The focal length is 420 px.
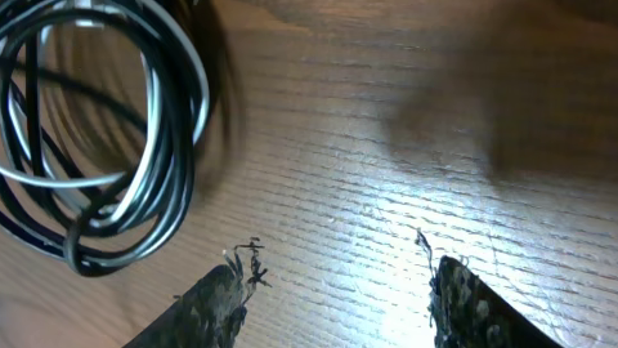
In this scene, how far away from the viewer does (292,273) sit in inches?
6.40

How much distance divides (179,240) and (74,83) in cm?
9.1

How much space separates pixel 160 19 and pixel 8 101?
3.46 inches

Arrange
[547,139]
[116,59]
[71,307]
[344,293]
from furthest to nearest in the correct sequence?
[71,307]
[116,59]
[344,293]
[547,139]

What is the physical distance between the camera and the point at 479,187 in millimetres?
118

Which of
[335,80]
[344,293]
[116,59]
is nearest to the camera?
[335,80]

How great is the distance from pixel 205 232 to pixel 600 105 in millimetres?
149

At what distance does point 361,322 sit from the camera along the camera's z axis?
15.2 centimetres

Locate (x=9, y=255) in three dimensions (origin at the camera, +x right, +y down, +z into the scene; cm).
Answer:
(-20.1, 5.5, 28.9)

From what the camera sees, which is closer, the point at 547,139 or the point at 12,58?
the point at 547,139

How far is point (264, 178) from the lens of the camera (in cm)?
15.8

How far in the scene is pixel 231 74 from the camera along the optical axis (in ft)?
0.501

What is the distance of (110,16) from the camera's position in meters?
0.143

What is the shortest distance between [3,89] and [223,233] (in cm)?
10.8

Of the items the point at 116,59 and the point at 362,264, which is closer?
the point at 362,264

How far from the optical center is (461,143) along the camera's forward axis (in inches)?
4.60

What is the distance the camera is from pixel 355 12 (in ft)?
0.402

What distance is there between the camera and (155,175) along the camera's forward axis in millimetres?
148

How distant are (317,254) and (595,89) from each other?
0.329ft

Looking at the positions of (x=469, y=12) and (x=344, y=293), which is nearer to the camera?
(x=469, y=12)

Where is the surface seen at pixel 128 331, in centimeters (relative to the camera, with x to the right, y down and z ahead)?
(-9.9, 8.6, 23.6)

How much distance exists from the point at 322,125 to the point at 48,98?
0.162m

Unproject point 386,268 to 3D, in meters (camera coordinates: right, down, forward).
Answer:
(0.026, 0.032, 0.141)
